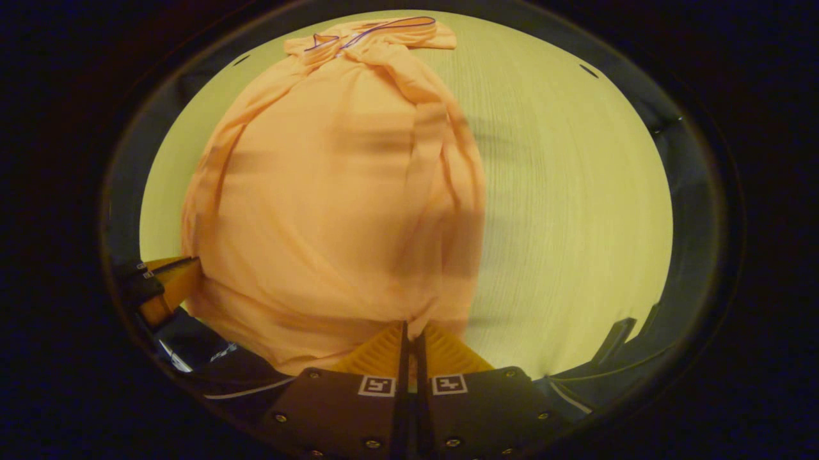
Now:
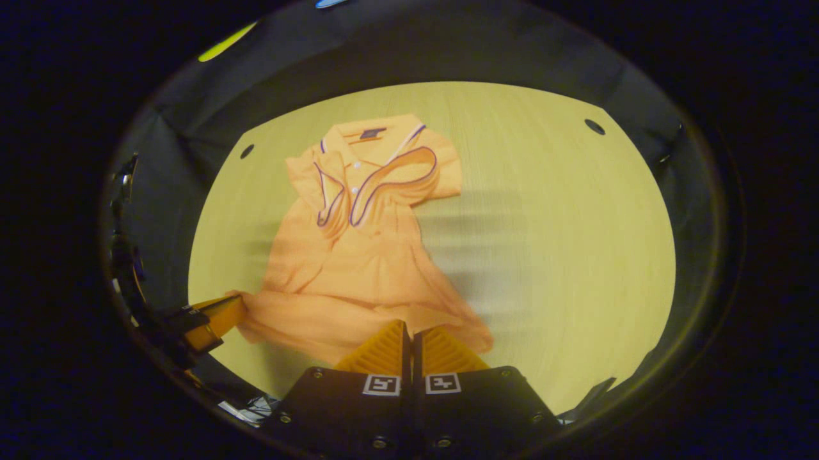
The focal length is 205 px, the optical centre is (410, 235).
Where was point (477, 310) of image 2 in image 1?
[474, 119]
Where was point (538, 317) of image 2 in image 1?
[549, 151]
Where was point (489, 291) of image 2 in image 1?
[486, 106]
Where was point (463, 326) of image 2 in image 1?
[458, 126]
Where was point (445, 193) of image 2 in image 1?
[438, 46]
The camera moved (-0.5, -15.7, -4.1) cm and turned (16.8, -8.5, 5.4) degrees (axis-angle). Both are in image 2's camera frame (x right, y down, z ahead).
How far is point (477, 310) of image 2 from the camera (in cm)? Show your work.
In image 1: (474, 119)
Lens distortion: too large to triangulate
Depth by eye ≈ 19.3 cm
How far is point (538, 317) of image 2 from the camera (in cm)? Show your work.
In image 1: (549, 151)
Lens distortion: too large to triangulate
Depth by eye ≈ 17.8 cm
